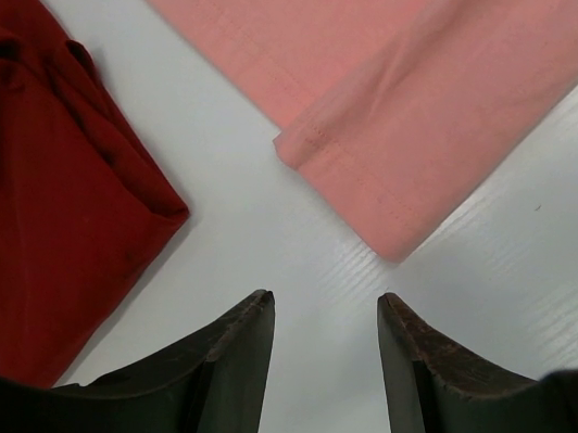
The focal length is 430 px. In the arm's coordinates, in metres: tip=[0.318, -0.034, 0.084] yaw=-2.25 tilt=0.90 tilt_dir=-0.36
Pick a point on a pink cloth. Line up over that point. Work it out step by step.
Pink cloth: at (399, 90)
Going straight down, the gripper lands at: (380, 278)
Error right in the image ≈ 0.011 m
Error up in the image ≈ 0.091 m
Image right, in the arm's axes = (cos(yaw), sin(yaw)) = (cos(-2.25), sin(-2.25)) = (-0.628, -0.778)
Image up, in the arm's axes = (-sin(yaw), cos(yaw)) = (0.778, -0.628)
Move = error right · image right + error up · image up = 0.011 · (-0.628, -0.778) + 0.091 · (0.778, -0.628) = (0.064, -0.066) m
Target = tip + move = (0.318, -0.034) + (0.064, -0.066) = (0.382, -0.100) m
Length of the move = √(0.064² + (-0.066)²) = 0.092 m
Lined up before moving (within 0.02 m)? 0.092 ≥ 0.02, so no
